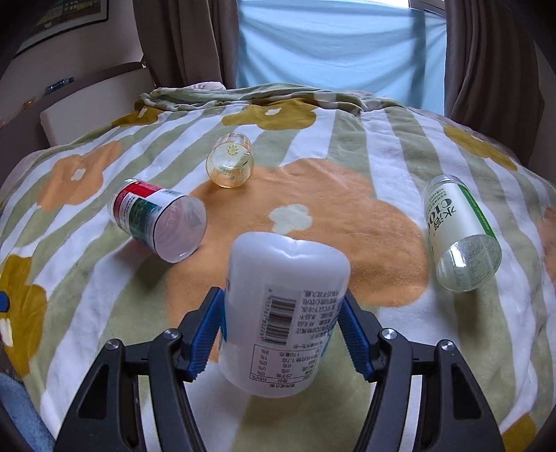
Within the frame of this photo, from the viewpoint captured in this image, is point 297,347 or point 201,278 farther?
point 201,278

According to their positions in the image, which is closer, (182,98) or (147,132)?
(147,132)

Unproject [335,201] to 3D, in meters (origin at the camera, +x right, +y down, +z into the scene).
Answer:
(0.063, -0.039, 0.227)

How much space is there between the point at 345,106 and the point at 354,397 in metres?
0.589

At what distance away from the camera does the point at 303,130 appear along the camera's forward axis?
15.22 inches

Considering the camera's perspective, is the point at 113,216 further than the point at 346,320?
Yes

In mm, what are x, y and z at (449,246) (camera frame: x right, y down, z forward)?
(126, 7, 121)

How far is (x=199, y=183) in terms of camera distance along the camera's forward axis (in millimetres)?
279

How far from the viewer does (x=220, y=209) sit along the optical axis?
23.3 cm

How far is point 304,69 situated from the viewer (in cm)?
79.3

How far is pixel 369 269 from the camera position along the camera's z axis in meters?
0.160

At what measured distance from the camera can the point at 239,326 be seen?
86mm

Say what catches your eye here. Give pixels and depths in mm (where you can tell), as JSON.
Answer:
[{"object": "striped flower-print blanket", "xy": [348, 223], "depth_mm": 201}, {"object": "pale green labelled cup", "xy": [460, 233], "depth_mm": 113}, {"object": "clear yellowish cup", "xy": [230, 161]}, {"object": "red-and-green labelled cup", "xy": [156, 219], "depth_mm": 150}, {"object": "white plastic cup", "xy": [283, 309], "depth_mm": 80}, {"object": "light blue sheet", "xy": [330, 45]}]

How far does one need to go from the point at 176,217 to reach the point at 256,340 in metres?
0.129

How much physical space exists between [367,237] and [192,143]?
0.390 m

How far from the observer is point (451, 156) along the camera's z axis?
0.924ft

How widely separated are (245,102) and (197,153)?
0.329 m

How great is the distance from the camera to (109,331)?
0.408ft
